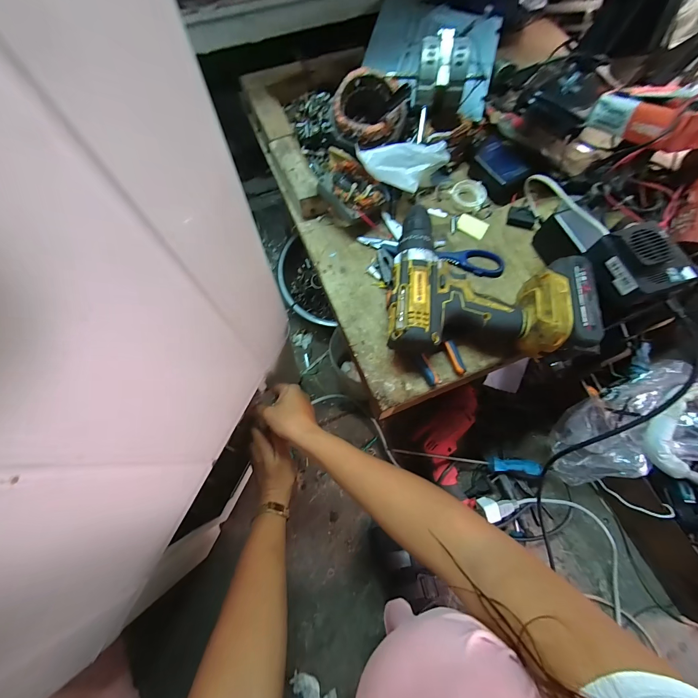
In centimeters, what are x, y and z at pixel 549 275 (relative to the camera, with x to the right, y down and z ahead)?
(22.1, -8.0, 33.8)

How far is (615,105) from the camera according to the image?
1.301 feet

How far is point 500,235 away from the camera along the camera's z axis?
0.447m

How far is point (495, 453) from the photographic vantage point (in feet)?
2.084

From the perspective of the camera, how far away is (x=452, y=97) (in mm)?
439

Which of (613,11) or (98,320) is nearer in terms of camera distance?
(98,320)

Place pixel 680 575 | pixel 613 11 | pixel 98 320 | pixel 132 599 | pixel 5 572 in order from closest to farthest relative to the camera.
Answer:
1. pixel 98 320
2. pixel 5 572
3. pixel 132 599
4. pixel 613 11
5. pixel 680 575

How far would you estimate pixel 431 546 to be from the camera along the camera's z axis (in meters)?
0.304

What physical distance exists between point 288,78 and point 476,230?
15.65 inches

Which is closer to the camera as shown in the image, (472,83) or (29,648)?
(29,648)

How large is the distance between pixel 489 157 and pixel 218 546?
805 mm

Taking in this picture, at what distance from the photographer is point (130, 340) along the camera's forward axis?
7.26 inches

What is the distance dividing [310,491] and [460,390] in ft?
1.203

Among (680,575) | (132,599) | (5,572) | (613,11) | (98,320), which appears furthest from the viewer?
(680,575)

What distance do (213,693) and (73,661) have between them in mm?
123

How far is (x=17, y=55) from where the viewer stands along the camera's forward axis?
0.096 metres

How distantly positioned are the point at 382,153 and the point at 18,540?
20.13 inches

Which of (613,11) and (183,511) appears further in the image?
(613,11)

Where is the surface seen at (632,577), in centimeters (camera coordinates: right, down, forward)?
(52.5, 42.3, 57.0)

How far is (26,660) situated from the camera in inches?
8.27

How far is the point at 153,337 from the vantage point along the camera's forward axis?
201 mm

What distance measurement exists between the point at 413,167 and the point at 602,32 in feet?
1.160

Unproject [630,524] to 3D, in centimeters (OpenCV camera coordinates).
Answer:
(53.4, 33.4, 58.3)
